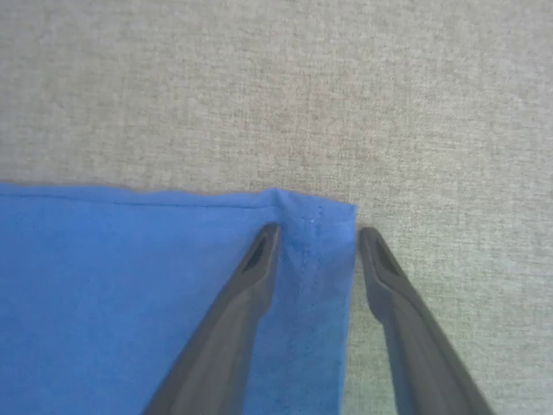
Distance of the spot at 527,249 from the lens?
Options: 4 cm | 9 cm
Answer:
9 cm
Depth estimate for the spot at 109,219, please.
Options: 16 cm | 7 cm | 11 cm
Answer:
11 cm
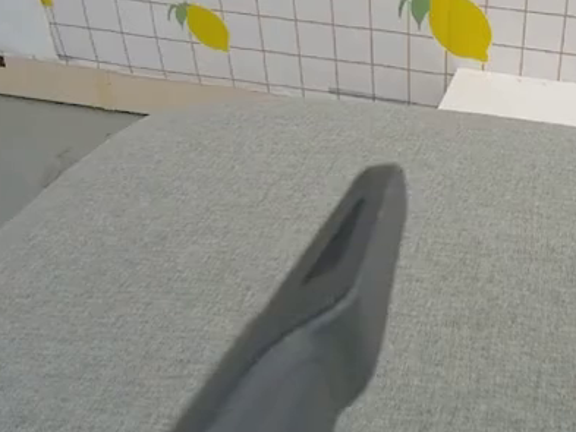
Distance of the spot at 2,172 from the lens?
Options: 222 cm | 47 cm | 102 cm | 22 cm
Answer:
102 cm
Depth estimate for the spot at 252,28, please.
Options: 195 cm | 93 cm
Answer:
93 cm
